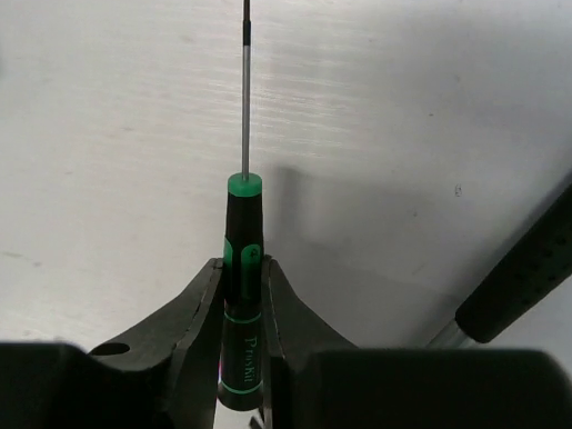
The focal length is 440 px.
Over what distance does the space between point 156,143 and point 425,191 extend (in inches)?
3.86

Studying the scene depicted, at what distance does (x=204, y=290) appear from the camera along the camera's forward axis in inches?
4.31

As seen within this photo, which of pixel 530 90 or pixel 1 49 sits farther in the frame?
pixel 1 49

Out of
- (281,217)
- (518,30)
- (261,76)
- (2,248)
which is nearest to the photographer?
(518,30)

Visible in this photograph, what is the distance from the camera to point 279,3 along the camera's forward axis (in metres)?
0.132

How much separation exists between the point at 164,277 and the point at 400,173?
0.108 metres

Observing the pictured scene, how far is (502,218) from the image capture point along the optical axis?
5.66 inches

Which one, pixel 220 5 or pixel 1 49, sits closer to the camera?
pixel 220 5

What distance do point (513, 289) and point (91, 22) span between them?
16.6 cm

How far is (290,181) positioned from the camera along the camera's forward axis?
0.156 m

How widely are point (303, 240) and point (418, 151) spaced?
5.2 cm

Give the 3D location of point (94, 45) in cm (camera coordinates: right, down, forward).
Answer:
(-6.8, -6.0, 15.0)

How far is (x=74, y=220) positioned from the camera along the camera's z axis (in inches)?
7.36

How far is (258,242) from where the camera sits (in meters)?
0.132

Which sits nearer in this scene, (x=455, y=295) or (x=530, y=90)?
(x=530, y=90)

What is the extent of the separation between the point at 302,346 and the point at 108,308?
6.24 inches

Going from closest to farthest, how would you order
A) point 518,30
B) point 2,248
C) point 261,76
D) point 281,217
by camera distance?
point 518,30 → point 261,76 → point 281,217 → point 2,248

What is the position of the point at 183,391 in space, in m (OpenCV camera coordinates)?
(-0.016, 0.027, 0.065)

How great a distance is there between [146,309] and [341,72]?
0.137 metres

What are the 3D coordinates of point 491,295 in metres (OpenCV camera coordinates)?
(0.066, 0.026, 0.143)

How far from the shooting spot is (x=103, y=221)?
7.22 inches

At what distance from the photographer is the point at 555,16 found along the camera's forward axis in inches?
4.65

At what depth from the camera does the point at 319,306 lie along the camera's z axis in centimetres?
17.6
